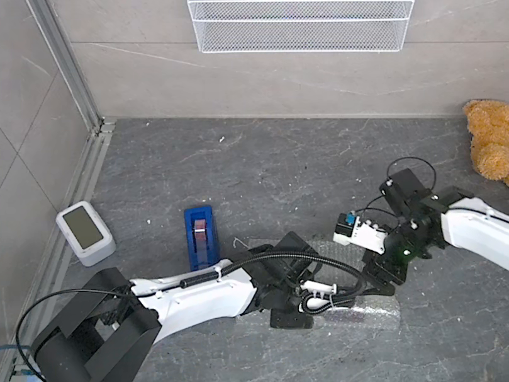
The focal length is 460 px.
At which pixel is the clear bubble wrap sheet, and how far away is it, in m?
(375, 311), 0.842 m
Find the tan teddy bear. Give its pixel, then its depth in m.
(491, 145), 0.969 m
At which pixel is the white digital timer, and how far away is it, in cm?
(87, 234), 96.4 cm
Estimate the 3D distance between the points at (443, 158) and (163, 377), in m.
0.799
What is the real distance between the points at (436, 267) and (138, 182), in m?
0.713
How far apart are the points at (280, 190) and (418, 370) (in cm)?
48.0
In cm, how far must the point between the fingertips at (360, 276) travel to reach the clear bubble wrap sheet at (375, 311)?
6.9
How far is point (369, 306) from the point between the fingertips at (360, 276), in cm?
5.7
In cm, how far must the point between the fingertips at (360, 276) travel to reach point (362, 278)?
7.8
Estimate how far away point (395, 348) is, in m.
0.858
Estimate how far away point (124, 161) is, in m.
1.147
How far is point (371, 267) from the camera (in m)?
0.790
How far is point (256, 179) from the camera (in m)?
1.112
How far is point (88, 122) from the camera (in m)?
1.240
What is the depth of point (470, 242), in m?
0.620
